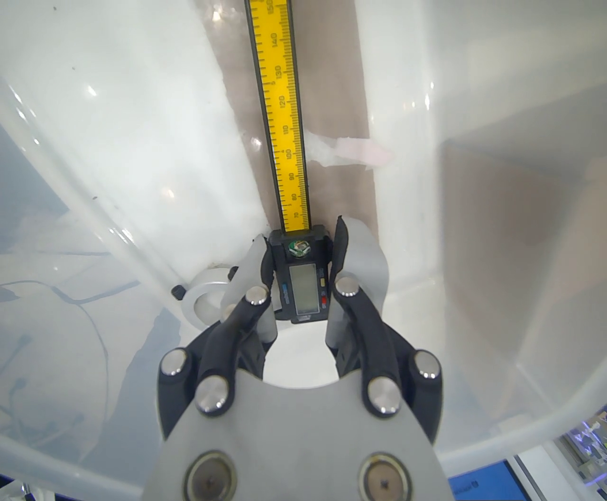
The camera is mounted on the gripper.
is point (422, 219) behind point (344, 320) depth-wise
yes
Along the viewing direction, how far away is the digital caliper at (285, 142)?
The depth of the digital caliper at (285, 142) is 9.1 centimetres.
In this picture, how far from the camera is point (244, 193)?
Point (244, 193) has a depth from the camera of 11.4 centimetres.
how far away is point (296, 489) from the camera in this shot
Point (296, 489) has a depth from the camera of 4.2 centimetres.
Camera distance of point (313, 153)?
Point (313, 153) lies at roughly 10.7 centimetres from the camera.
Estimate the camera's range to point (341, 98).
Point (341, 98) lies at roughly 9.6 centimetres from the camera.
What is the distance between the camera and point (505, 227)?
The camera is separated from point (505, 227) by 8.8 centimetres.
